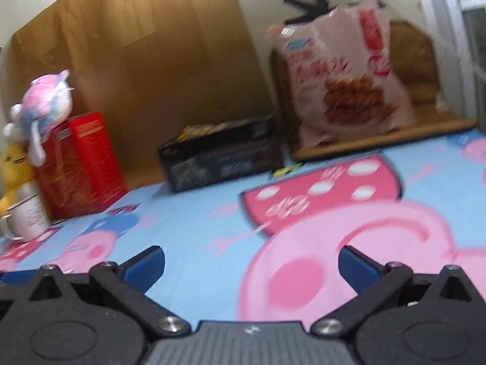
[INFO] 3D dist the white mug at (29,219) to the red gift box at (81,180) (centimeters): 16
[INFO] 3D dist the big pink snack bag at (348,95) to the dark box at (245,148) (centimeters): 19
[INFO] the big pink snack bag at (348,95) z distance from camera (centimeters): 39
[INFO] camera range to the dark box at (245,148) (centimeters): 41
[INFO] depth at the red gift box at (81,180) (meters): 0.45
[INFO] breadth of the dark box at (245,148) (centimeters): 8
